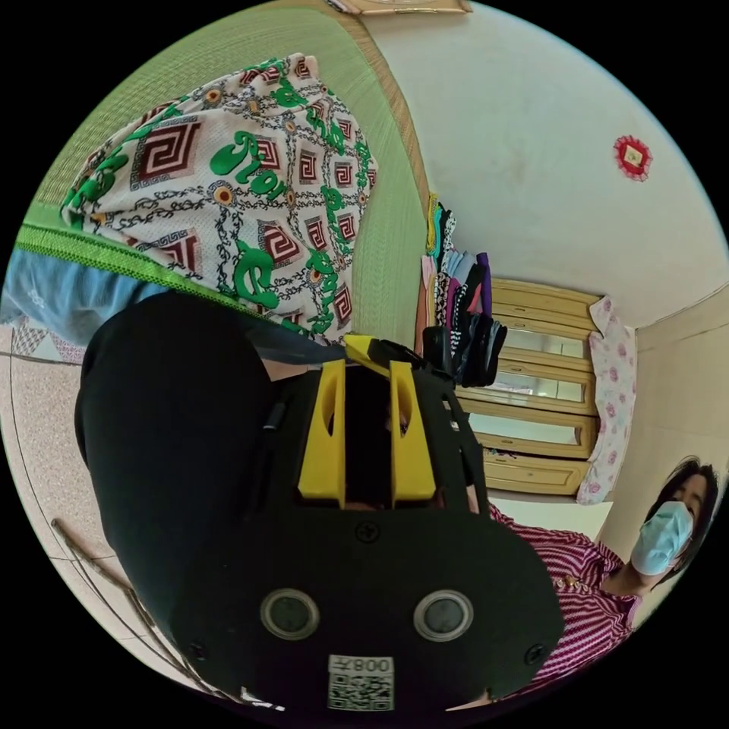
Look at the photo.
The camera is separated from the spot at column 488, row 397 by 1771 millimetres.
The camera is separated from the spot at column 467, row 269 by 1383 millimetres.
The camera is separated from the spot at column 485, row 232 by 1293 millimetres.
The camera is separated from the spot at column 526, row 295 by 1659 millimetres.
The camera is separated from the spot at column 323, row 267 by 272 millimetres.
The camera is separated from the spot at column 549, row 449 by 1420 millimetres.
